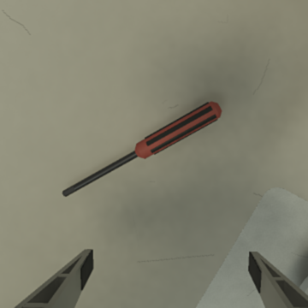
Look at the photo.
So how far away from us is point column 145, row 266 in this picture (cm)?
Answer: 23.4 cm
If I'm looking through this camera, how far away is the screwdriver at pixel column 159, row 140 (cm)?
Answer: 20.6 cm
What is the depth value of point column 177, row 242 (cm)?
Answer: 22.8 cm
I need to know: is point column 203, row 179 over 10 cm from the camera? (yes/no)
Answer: yes
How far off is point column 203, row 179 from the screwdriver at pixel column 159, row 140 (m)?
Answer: 0.043 m
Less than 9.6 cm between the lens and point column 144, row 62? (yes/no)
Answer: no
